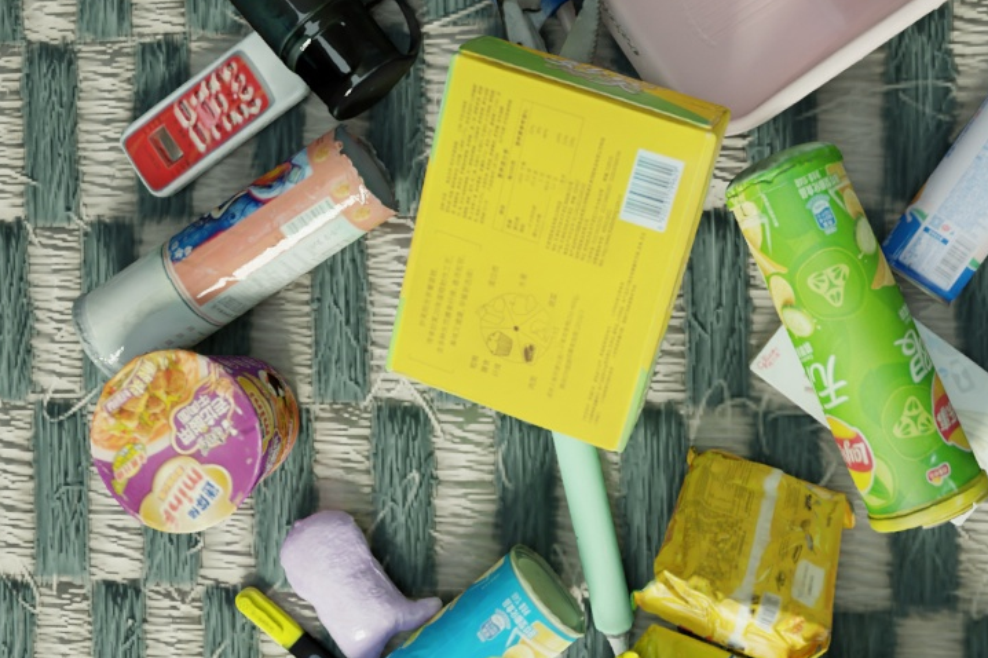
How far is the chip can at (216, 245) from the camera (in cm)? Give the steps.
Edge pixels: (86, 354), (379, 162)
Actual size across the line of sight ≈ 22.7 cm
Size in pixels = sqrt((379 - 86)^2 + (354 - 162)^2) = 350 px
Focal length ≈ 1260 px
Distance = focal length * actual size / size in pixels = 1260 * 22.7 / 350 = 81.7 cm
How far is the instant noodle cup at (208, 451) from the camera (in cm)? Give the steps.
Edge pixels: (90, 433), (299, 433)
Actual size across the line of sight ≈ 13.4 cm
Size in pixels = 299 - 90 = 209 px
Distance = focal length * actual size / size in pixels = 1260 * 13.4 / 209 = 80.8 cm
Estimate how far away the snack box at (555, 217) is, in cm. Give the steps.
Edge pixels: (597, 67), (497, 411)
Actual size across the line of sight ≈ 21.2 cm
Size in pixels = sqrt((597 - 497)^2 + (411 - 67)^2) = 358 px
Distance = focal length * actual size / size in pixels = 1260 * 21.2 / 358 = 74.6 cm
